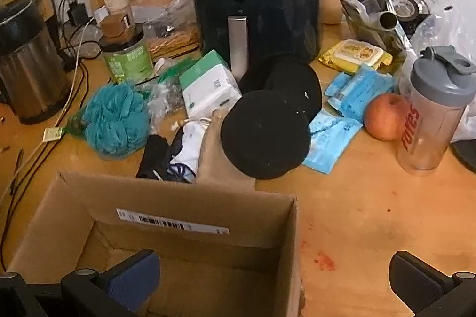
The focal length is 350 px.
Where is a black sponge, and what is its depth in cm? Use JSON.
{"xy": [266, 137], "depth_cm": 48.8}
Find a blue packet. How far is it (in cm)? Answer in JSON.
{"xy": [334, 133], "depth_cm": 56.7}
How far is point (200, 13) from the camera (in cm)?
64.2
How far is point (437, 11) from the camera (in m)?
0.571
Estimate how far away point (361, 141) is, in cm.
57.4
